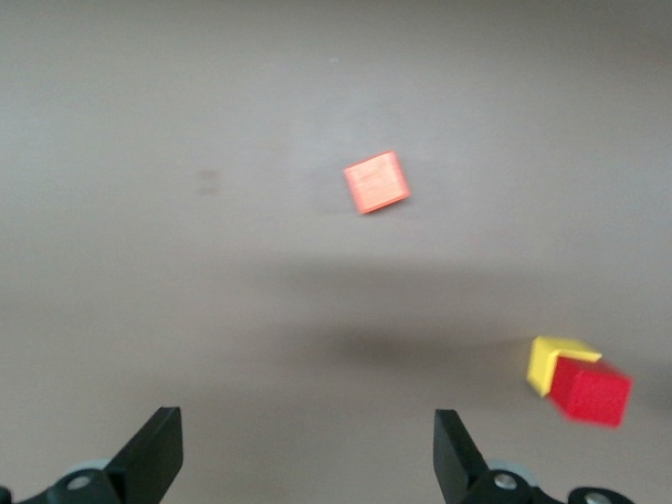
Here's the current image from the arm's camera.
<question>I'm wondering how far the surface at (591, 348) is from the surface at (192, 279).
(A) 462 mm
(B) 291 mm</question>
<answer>(A)</answer>
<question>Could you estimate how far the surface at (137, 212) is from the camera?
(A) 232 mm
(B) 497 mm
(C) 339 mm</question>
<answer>(B)</answer>
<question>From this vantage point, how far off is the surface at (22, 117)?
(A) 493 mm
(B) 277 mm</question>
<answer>(A)</answer>
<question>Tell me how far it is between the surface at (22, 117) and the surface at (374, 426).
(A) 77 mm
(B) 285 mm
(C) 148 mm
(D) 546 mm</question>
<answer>(D)</answer>
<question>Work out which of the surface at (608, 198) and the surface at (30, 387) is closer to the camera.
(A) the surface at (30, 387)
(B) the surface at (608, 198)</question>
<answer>(B)</answer>
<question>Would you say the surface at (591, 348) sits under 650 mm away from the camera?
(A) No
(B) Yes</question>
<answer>(B)</answer>
